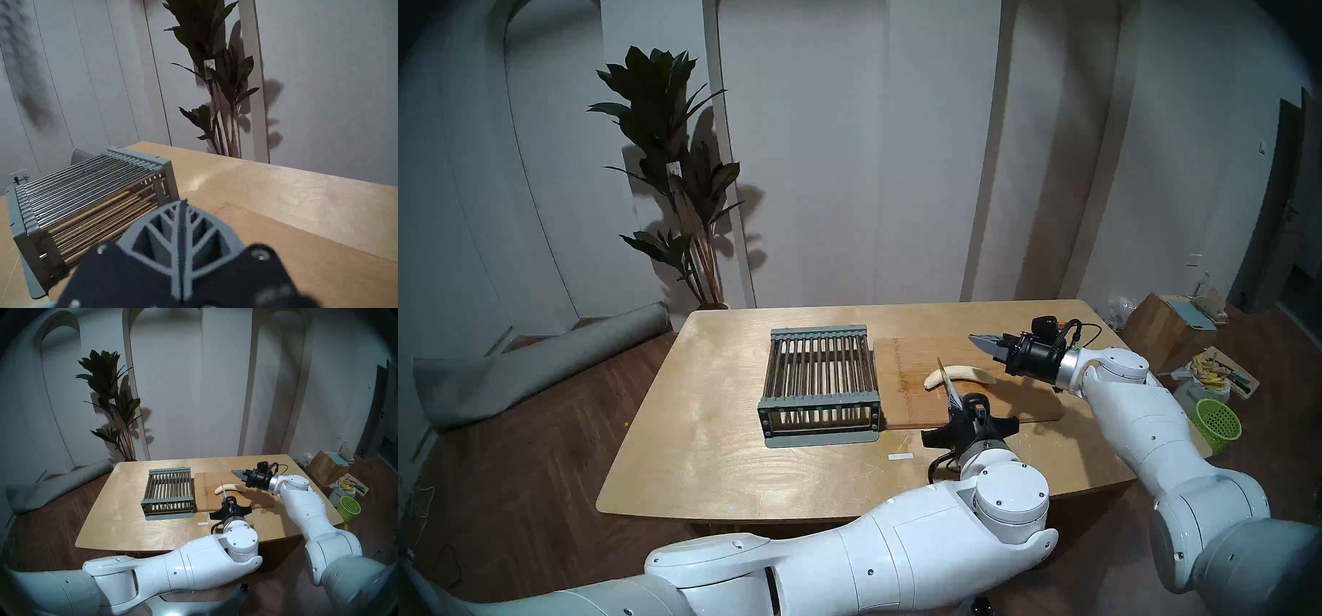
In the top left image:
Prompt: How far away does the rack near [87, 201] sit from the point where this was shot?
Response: 0.278 m

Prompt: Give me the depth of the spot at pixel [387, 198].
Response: 0.302 m

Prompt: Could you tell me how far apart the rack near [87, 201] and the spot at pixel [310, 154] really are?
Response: 1.582 m

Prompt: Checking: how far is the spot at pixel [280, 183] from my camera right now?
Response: 0.405 m

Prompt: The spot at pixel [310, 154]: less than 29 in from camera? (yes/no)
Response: no

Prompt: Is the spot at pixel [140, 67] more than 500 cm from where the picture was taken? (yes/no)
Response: no

